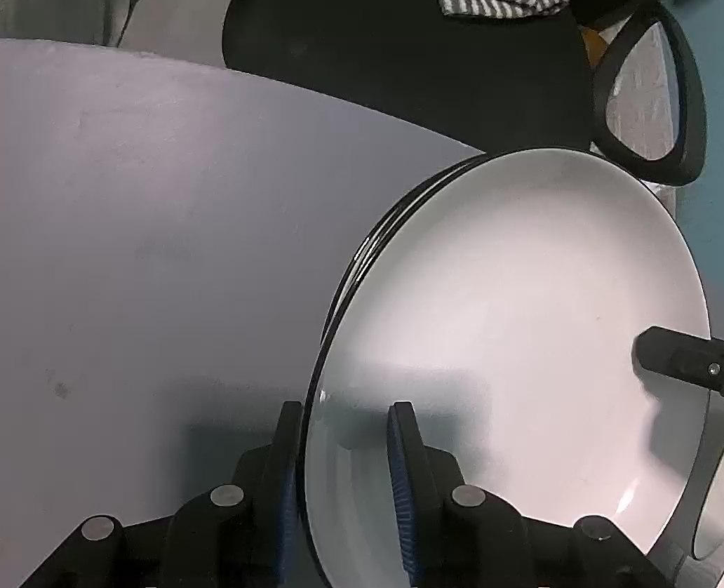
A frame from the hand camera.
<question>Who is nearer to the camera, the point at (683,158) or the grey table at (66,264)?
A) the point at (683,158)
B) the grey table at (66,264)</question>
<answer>B</answer>
